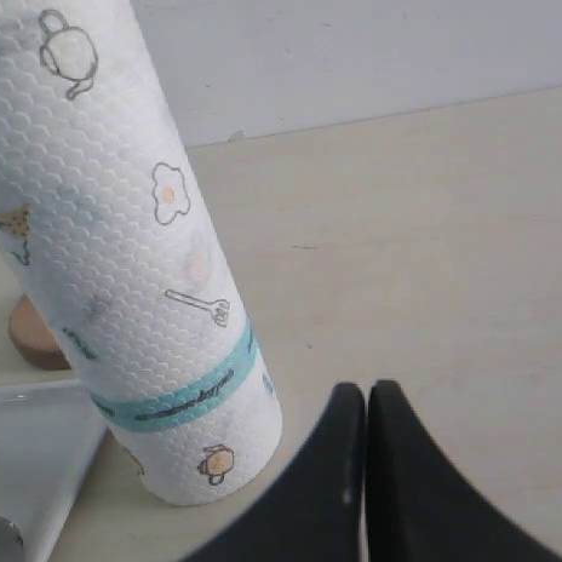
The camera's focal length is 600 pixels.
gripper line to the tray at <33, 449>, vertical (wrist cam):
15.8 cm down.
